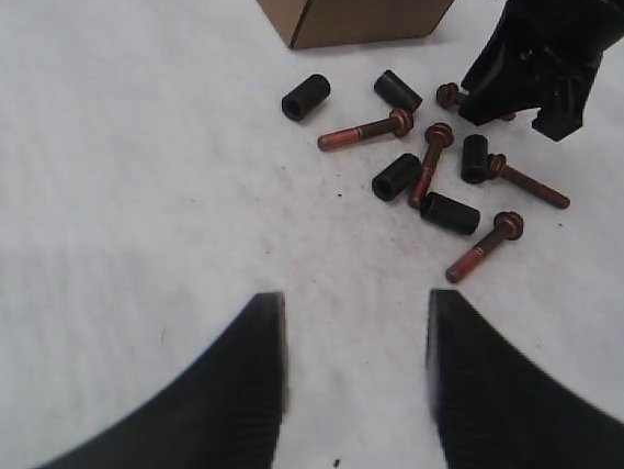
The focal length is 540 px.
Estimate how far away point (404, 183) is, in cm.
32.9
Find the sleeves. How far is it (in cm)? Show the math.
Pixel: (395, 175)
Edges: (387, 166), (406, 189)
Apparent span = √((406 - 387)² + (189 - 166)²) = 30 px
True span ≈ 1.8 cm
Distance from the camera = focal length · true span / apparent span = 540 · 1.8 / 30 = 32.4 cm
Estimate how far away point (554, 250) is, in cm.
36.4
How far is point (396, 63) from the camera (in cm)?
41.8
